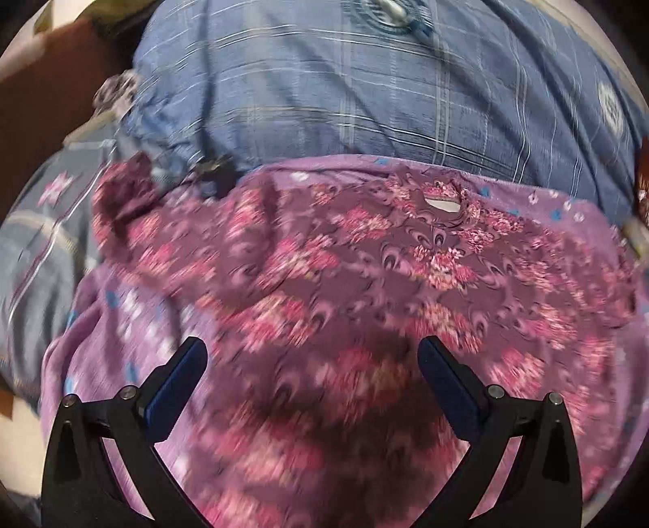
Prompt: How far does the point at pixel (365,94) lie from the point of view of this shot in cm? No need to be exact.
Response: 27 cm

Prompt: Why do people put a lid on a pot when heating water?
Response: A lid keeps the heat in, so the water boils sooner.

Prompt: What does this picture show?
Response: It shows a gripper's two black fingers in front of a pile of patterned fabrics, with a maroon floral one on top.

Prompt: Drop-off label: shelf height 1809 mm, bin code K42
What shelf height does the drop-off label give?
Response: The label gives a shelf height of 1809 mm.

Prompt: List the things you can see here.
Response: There is a maroon floral cloth, a lilac patterned cloth, a blue checked cloth, a grey-blue cloth with stripes and two black gripper fingers.

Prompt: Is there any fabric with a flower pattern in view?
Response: Yes, there is fabric with a flower pattern.

